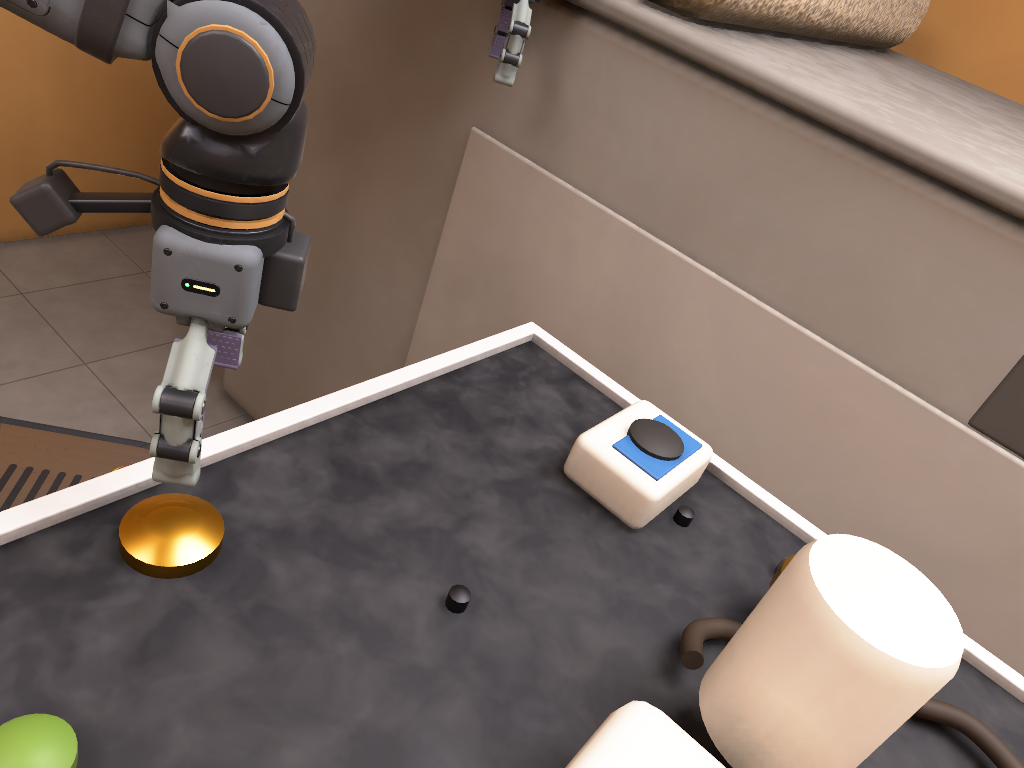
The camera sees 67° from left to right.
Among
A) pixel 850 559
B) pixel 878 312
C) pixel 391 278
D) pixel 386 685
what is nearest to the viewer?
pixel 850 559

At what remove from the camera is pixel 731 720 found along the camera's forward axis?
45.4cm

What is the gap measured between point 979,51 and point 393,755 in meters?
1.941

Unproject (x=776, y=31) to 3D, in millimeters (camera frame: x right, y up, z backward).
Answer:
(416, 554, -1213)

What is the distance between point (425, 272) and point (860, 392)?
2.227 feet

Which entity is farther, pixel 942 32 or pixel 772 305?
pixel 942 32

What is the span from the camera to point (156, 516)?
0.503 metres

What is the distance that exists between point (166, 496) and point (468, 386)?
0.315 m

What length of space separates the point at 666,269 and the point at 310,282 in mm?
742

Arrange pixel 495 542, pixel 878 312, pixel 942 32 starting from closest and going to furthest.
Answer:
1. pixel 495 542
2. pixel 878 312
3. pixel 942 32

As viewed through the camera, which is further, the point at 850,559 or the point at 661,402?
the point at 661,402

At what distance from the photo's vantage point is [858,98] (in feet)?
2.847

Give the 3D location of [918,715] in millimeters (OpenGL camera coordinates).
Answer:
(307, -250, -583)

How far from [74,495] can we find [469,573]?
27.3 cm

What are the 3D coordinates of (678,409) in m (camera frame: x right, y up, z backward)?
(0.218, -0.033, -1.012)

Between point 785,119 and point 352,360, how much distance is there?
0.870 meters

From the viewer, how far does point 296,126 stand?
374 millimetres

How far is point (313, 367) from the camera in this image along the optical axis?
1509mm

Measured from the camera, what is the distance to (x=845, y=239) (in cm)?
82.9

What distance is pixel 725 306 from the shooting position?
3.054ft

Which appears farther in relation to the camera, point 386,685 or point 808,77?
point 808,77

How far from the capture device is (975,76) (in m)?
1.738

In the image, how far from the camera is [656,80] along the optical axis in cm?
91.2
